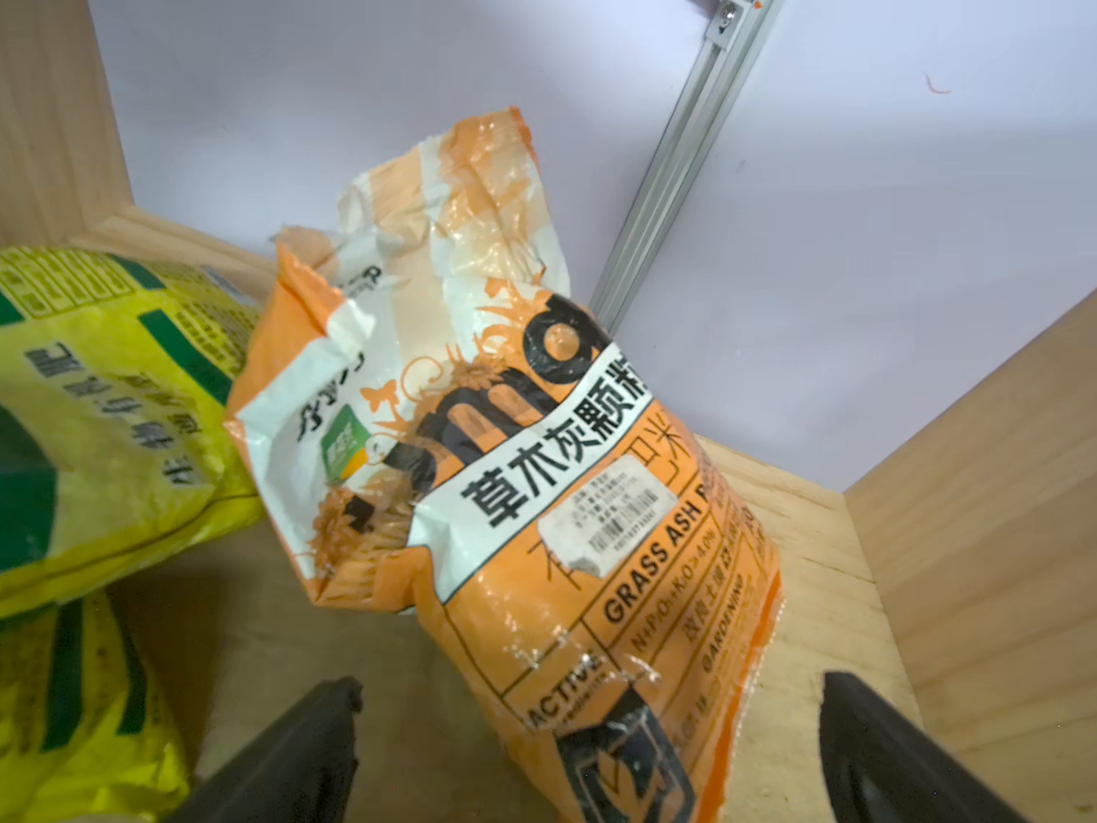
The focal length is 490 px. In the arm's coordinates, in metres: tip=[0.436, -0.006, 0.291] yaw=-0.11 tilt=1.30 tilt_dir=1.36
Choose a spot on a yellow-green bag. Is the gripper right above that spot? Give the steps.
Yellow-green bag: at (70, 466)
Where the gripper would land: (560, 729)
Gap right in the picture ≈ -0.099 m
Gap up in the picture ≈ 0.022 m
Picture right, in the arm's axes = (cos(yaw), sin(yaw)) = (cos(-0.11), sin(-0.11)) = (0.994, -0.110)
Picture up, in the arm's axes = (-sin(yaw), cos(yaw)) = (0.110, 0.994)
Move = gap right × picture right + gap up × picture up = -0.099 × (0.994, -0.110) + 0.022 × (0.110, 0.994) = (-0.096, 0.033) m
Target = tip + move = (0.436, -0.006) + (-0.096, 0.033) = (0.340, 0.027) m
Distance to move = √((-0.096)² + 0.033²) = 0.102 m
Lined up (within 0.02 m)? 0.102 ≥ 0.02, so no
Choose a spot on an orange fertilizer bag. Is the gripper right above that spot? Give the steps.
Orange fertilizer bag: at (486, 484)
Where the gripper would land: (560, 729)
Gap right in the picture ≈ -0.027 m
Gap up in the picture ≈ 0.043 m
Picture right, in the arm's axes = (cos(yaw), sin(yaw)) = (cos(-0.11), sin(-0.11)) = (0.994, -0.110)
Picture up, in the arm's axes = (-sin(yaw), cos(yaw)) = (0.110, 0.994)
Move = gap right × picture right + gap up × picture up = -0.027 × (0.994, -0.110) + 0.043 × (0.110, 0.994) = (-0.022, 0.046) m
Target = tip + move = (0.436, -0.006) + (-0.022, 0.046) = (0.414, 0.040) m
Distance to move = √((-0.022)² + 0.046²) = 0.051 m
Lined up (within 0.02 m)? 0.051 ≥ 0.02, so no
